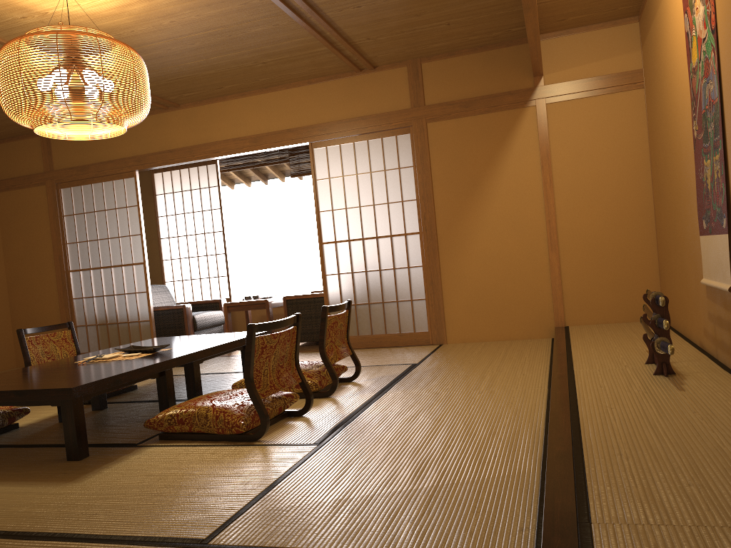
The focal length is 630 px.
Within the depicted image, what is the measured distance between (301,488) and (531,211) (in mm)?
3712

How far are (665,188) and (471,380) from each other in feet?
6.60

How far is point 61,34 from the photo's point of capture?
3.26 metres

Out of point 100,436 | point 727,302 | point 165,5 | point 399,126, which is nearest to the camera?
point 727,302

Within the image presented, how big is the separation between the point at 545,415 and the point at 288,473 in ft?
3.97

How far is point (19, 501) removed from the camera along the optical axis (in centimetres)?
238

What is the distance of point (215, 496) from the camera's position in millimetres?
2239

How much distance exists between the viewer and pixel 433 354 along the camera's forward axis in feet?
16.4

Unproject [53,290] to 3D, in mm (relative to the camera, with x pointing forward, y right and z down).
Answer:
(6788, -3342, 36)

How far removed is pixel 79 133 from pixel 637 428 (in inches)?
139

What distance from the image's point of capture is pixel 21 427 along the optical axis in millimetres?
3741

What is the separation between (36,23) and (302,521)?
373cm

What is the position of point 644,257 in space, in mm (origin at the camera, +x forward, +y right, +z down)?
(5059, 2234, -235)

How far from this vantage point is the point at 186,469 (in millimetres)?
2595

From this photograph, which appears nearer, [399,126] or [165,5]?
[165,5]

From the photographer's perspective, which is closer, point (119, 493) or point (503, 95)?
point (119, 493)

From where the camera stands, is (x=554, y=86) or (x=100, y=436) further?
(x=554, y=86)

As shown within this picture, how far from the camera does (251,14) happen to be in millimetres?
4227

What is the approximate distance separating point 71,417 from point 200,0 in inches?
103

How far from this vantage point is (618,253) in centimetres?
512

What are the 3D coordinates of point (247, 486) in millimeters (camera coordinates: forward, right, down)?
(2304, -430, 730)

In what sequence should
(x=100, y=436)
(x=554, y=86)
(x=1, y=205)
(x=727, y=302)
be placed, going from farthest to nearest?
(x=1, y=205), (x=554, y=86), (x=100, y=436), (x=727, y=302)

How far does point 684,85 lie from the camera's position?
3.55 m
